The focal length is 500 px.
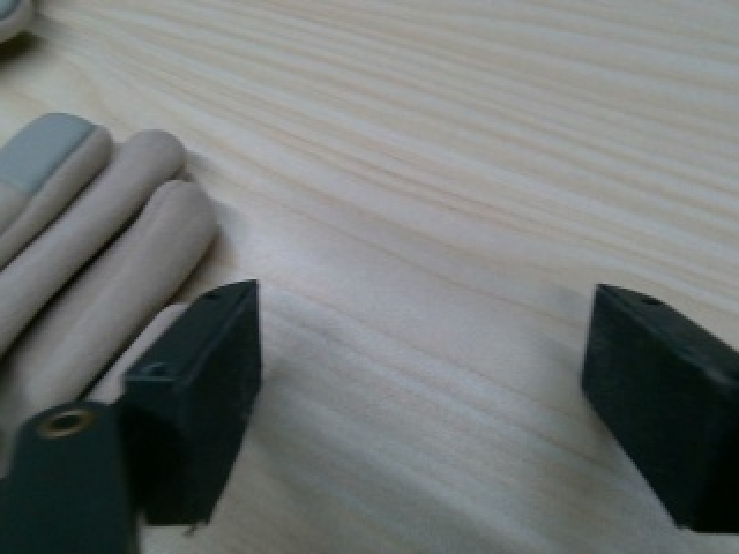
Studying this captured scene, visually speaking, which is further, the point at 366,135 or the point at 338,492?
the point at 366,135

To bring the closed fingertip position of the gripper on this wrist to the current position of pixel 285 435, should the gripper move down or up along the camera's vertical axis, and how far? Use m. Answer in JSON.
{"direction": "down", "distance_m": 0.026}

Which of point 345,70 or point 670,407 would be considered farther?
point 345,70

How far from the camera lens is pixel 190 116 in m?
0.15

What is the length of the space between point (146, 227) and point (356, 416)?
6.6cm

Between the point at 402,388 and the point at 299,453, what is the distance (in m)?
0.03

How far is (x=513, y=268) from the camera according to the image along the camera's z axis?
4.78 inches

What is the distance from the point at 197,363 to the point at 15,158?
91 millimetres

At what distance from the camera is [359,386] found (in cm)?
10.7

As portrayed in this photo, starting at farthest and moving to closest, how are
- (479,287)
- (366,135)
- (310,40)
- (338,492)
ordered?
(310,40)
(366,135)
(479,287)
(338,492)

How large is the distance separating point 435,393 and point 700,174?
0.316 feet

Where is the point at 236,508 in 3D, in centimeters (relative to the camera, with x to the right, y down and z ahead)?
(-2.5, 4.4, 9.6)

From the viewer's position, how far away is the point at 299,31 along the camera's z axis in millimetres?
168

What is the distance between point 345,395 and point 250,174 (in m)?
0.07

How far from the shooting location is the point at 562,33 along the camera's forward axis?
165mm

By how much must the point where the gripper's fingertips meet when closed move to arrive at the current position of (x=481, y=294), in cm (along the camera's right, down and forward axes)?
(1.7, -0.2, 0.6)

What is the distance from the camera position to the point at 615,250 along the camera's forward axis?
0.403ft

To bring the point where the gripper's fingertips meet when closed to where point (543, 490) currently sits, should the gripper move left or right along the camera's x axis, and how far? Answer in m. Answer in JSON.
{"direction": "right", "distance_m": 0.024}

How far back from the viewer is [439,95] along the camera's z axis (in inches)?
5.98

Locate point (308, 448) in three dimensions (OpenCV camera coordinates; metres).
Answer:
(-0.012, 0.035, 0.101)

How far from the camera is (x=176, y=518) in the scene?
0.07m

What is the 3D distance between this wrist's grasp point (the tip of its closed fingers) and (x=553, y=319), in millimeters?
33

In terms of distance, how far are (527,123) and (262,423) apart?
0.11m

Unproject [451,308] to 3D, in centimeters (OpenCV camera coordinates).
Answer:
(1.9, 0.7, 11.6)

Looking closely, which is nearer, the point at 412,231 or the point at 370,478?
the point at 370,478

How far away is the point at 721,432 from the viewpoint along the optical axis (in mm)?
62

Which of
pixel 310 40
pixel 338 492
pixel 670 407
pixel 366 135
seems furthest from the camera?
pixel 310 40
